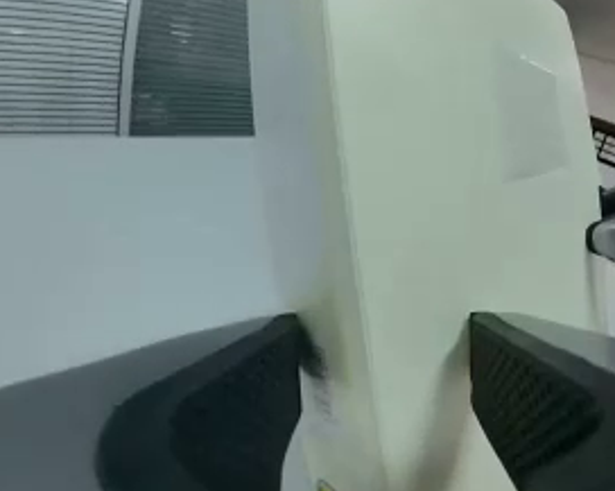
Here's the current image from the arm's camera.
So which is further, the point at <536, 218> or the point at <367, 207>?
[a] the point at <367, 207>
[b] the point at <536, 218>
b
Depth-wise, the point at <159, 50> or the point at <159, 150>: which comes first?
[a] the point at <159, 150>
[b] the point at <159, 50>
a
Straight-line distance, the point at <430, 218> to the point at <159, 150>?
[a] 60 centimeters
[b] 126 centimeters
[c] 268 centimeters
a
